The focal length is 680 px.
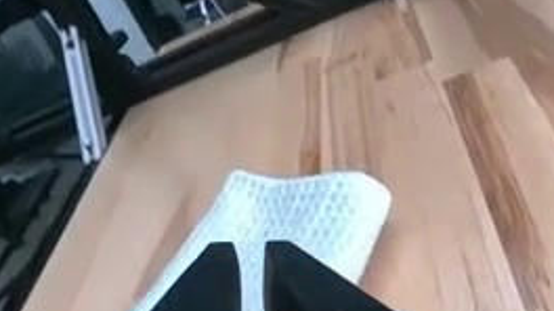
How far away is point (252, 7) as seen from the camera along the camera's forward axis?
0.753 metres

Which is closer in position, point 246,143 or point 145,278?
point 145,278

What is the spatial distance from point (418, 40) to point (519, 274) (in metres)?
0.285

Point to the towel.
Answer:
(296,225)

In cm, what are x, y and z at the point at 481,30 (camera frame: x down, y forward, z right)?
(-9.1, 51.8, 14.7)

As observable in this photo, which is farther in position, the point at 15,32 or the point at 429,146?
the point at 15,32

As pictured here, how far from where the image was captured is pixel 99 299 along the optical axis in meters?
0.429

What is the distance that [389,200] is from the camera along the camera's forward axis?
0.371m

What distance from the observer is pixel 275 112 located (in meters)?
0.555

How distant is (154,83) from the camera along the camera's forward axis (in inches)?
29.07

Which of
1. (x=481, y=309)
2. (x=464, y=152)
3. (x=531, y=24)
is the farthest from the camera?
(x=531, y=24)

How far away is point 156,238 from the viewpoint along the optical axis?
0.466 metres

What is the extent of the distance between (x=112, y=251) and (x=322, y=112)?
0.186 m

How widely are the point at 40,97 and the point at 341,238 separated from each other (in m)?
0.635

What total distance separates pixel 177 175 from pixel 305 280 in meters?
0.456

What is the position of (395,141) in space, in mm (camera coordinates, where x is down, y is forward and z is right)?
(-9, 439, 72)

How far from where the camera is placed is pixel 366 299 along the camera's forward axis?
84 millimetres

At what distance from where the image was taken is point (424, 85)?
0.486 m
